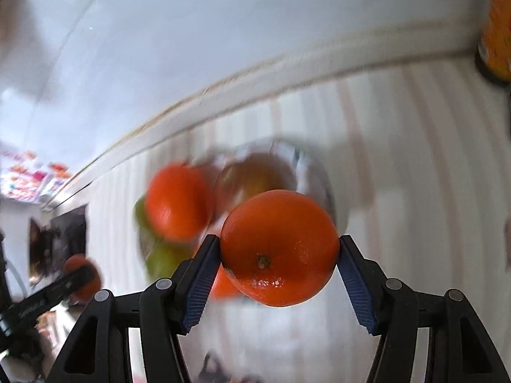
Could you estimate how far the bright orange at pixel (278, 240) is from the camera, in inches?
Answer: 4 in.
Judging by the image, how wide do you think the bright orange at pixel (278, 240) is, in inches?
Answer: 2 in.
